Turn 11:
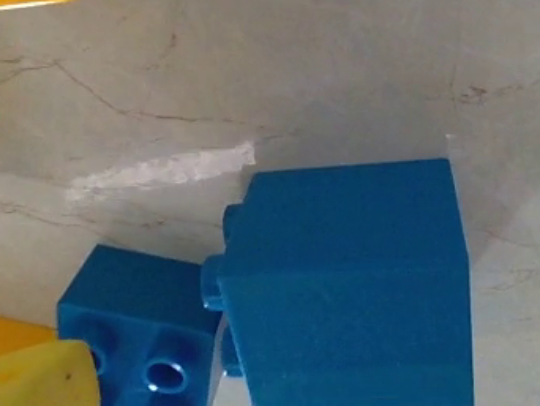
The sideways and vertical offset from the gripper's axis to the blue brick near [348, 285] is 3 mm right and 11 mm up.
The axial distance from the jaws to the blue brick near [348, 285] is 7 mm.
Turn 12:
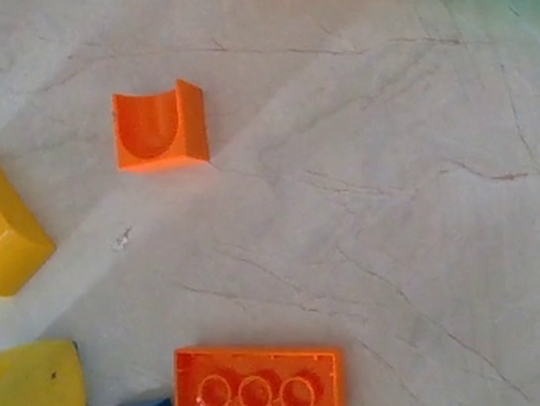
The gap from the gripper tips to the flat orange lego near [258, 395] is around 147 mm.
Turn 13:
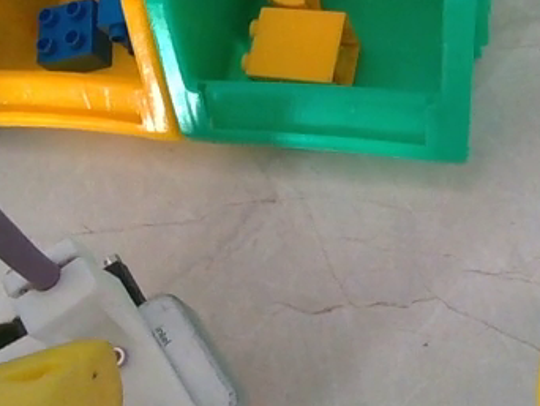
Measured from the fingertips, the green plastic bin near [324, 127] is 155 mm away.
